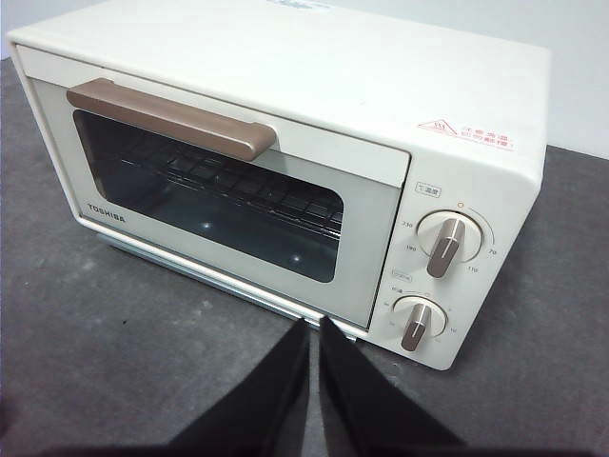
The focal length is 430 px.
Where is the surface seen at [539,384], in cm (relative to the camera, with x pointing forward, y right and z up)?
(34.9, 18.3, -12.7)

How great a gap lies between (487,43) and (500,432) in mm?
299

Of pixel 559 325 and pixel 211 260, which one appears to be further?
pixel 559 325

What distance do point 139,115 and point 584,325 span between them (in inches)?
16.20

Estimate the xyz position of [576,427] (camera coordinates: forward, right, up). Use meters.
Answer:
(0.322, 0.198, -0.151)

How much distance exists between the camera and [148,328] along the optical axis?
0.361 meters

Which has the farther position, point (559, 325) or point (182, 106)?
point (559, 325)

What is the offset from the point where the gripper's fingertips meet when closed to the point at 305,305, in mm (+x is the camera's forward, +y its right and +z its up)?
(228, -6, -34)

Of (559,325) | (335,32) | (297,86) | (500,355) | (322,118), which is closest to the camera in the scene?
(322,118)

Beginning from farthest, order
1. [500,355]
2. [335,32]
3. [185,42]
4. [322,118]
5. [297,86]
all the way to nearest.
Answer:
[500,355], [335,32], [185,42], [297,86], [322,118]

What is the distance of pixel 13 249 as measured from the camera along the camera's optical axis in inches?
16.41

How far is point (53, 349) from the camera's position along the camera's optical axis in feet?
1.117

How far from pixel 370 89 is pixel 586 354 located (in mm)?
301

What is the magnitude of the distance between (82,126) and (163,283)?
0.151m

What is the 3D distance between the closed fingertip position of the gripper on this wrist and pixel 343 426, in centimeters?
4.4

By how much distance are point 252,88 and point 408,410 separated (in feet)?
0.725

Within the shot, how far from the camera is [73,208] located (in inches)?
15.73

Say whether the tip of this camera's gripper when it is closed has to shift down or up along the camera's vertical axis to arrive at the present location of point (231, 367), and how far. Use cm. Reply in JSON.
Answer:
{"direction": "down", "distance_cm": 8.2}

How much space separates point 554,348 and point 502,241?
8.02 inches

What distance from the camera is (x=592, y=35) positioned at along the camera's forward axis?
0.547 metres

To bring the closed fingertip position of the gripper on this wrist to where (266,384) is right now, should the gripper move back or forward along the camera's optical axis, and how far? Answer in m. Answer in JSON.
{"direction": "back", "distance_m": 0.040}

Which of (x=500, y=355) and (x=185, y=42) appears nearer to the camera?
(x=185, y=42)

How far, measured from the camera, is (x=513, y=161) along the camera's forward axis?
21.2 cm

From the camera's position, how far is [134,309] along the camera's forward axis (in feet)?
1.228

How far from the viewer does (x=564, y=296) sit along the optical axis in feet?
1.382

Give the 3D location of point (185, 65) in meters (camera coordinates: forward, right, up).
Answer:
(0.273, -0.081, 0.103)

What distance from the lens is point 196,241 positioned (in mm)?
363
